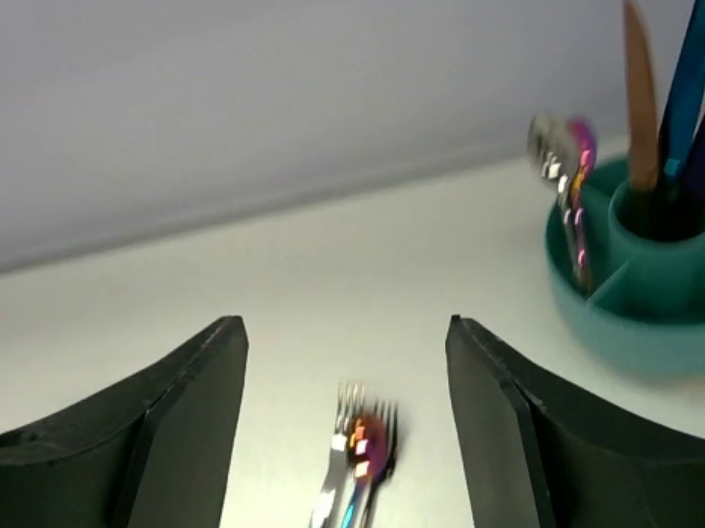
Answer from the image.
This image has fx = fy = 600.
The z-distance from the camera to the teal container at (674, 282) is 37.8 centimetres.
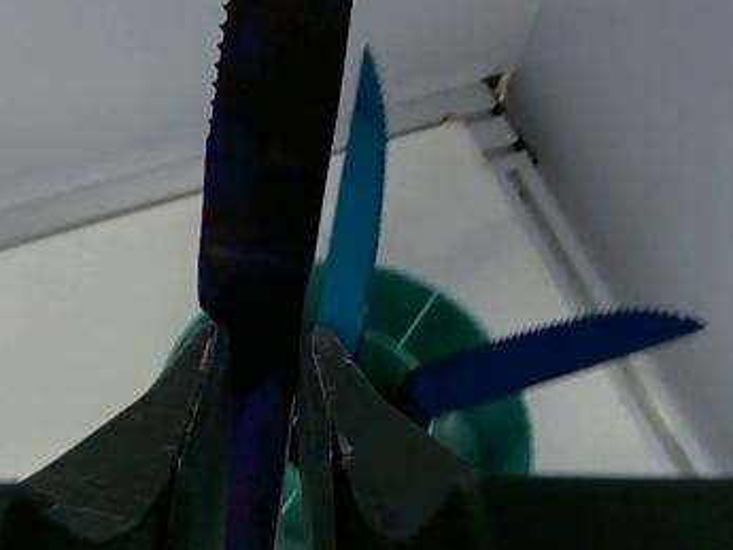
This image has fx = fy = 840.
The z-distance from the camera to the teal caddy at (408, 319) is 35.4 centimetres.
